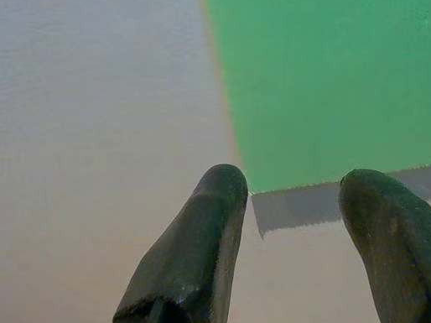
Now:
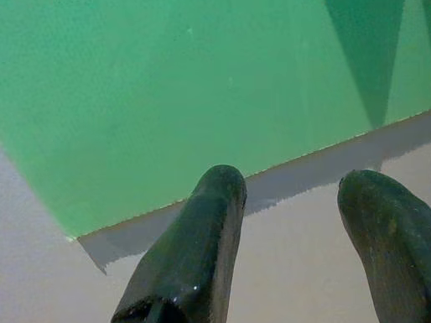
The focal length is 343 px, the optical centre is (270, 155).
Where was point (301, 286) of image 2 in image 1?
hidden
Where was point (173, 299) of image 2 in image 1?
on the gripper
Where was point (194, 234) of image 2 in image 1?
on the gripper
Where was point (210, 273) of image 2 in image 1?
on the gripper
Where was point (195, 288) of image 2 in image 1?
on the gripper
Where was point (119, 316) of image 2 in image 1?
on the gripper
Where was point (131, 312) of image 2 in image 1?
on the gripper
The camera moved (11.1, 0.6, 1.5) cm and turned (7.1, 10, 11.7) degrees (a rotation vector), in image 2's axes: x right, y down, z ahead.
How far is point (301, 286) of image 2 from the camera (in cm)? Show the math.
Same point in image 1: hidden, so can't triangulate
Depth ≈ 38.3 cm
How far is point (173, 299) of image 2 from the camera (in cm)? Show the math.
Same point in image 1: it moves with the camera, so can't triangulate
Depth ≈ 5.7 cm
